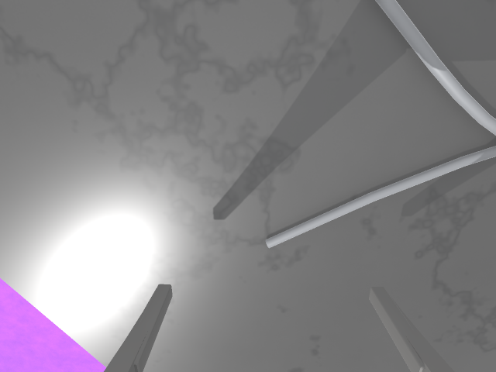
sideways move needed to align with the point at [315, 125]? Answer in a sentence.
I need to move sideways to line up with the point at [315, 125], and the move is 0.025 metres to the right.
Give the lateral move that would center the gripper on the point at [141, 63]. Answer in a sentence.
Taken left-right from the claw, the point at [141, 63] is located 0.066 metres to the left.
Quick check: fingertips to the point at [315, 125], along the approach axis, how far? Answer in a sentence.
Ignoring sideways offset, the point at [315, 125] is ahead of the fingertips along the gripper's pointing direction by 0.037 metres.
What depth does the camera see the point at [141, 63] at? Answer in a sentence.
The camera depth at the point at [141, 63] is 0.131 metres.
